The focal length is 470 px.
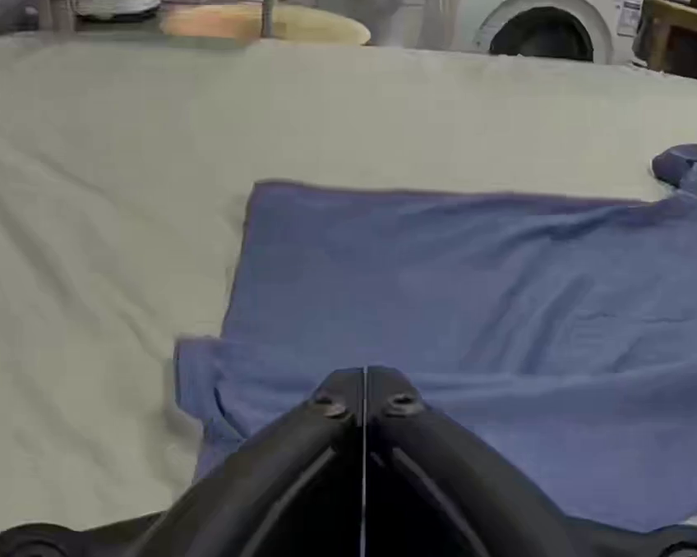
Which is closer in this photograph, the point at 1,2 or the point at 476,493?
the point at 476,493

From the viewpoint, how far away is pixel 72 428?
23.1 cm

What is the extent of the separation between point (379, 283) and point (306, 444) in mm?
253

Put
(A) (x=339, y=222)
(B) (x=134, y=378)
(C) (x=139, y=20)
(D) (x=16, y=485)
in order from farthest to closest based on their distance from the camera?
(C) (x=139, y=20) → (A) (x=339, y=222) → (B) (x=134, y=378) → (D) (x=16, y=485)

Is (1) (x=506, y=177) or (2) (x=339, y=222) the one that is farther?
(1) (x=506, y=177)

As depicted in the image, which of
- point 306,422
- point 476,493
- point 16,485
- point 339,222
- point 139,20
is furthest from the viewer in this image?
point 139,20

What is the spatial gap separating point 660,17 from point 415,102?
111.8cm

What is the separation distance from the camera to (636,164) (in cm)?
52.1

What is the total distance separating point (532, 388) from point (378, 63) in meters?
0.675

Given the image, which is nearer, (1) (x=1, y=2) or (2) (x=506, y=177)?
(2) (x=506, y=177)

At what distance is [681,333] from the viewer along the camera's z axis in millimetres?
305

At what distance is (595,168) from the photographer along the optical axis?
50.5cm

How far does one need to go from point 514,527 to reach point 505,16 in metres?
1.350

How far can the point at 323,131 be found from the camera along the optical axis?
1.725ft

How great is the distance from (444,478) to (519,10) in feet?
4.420

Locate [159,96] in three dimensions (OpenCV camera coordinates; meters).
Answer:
(-0.264, -0.239, 0.573)

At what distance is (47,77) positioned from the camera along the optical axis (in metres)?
0.603

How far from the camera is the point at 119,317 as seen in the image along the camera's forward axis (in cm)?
29.3

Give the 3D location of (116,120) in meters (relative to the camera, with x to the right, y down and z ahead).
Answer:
(-0.289, -0.181, 0.507)

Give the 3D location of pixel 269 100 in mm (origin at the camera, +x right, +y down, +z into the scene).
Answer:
(-108, -235, 589)

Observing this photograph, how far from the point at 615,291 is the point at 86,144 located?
540 millimetres

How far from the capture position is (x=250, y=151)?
0.474 meters

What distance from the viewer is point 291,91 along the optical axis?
625 mm
